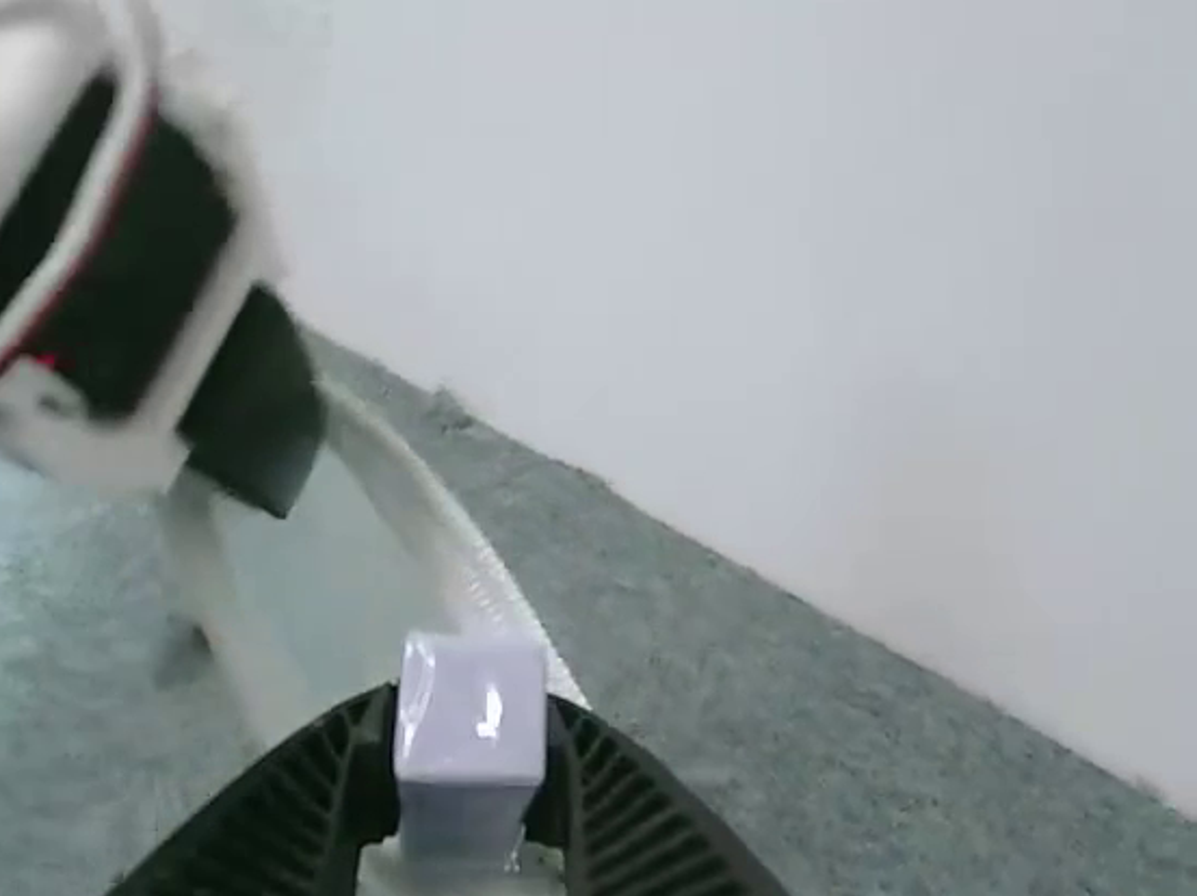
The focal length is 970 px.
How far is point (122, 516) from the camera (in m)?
0.456
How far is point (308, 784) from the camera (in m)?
0.107
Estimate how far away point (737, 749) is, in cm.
37.2
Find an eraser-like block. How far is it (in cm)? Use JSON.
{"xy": [472, 728], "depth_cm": 11.4}
